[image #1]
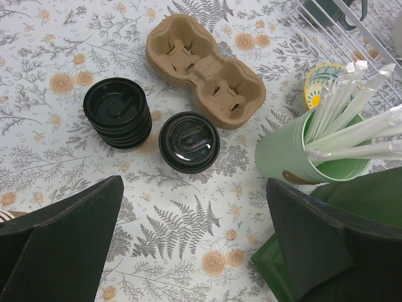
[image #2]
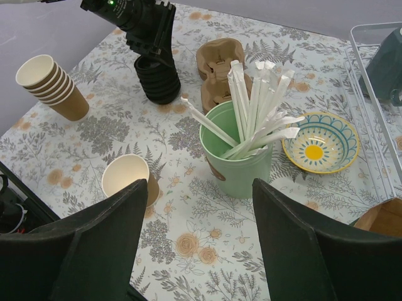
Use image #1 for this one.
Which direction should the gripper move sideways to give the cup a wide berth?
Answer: left
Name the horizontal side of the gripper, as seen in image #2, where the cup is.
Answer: left
